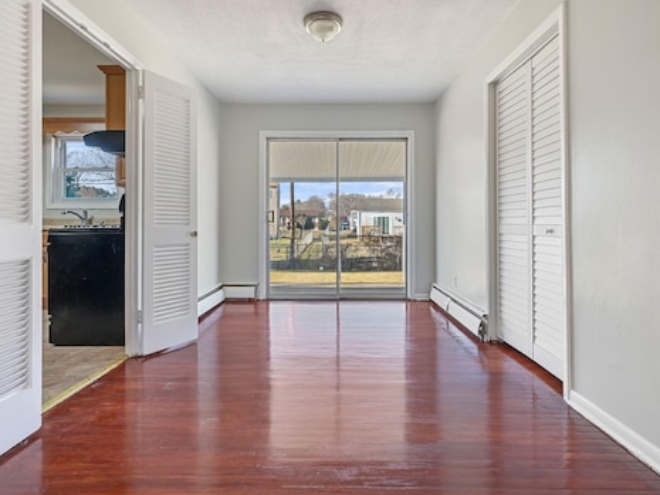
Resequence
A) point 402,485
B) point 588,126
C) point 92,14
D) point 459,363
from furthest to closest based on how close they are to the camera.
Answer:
1. point 459,363
2. point 92,14
3. point 588,126
4. point 402,485

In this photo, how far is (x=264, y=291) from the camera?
5703 mm

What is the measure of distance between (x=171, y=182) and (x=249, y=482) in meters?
2.44

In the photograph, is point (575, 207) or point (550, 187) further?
point (550, 187)

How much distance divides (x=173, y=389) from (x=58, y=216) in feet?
13.9

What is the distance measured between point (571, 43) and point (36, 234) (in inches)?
114

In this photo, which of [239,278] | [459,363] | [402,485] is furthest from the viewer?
[239,278]

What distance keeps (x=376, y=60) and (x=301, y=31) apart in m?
0.92

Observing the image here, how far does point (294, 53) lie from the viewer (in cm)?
386

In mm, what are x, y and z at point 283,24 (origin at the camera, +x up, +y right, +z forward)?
(1709, -359, 3287)

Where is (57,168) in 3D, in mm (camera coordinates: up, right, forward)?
(1070, -3645, 5840)

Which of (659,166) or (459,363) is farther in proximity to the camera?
(459,363)

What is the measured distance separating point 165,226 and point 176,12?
158cm

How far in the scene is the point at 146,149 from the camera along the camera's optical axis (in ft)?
10.6

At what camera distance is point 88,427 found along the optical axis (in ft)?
7.16

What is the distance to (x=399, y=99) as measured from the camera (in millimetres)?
5393

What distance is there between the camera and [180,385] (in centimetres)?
274

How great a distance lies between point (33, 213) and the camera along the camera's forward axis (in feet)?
6.76

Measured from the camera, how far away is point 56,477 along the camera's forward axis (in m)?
1.76

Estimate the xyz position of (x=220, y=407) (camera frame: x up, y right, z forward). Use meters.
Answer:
(-0.85, -0.58, 2.39)

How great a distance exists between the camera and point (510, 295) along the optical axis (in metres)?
3.50

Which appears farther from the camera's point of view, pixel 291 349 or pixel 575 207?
pixel 291 349

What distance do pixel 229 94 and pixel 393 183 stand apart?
2350mm
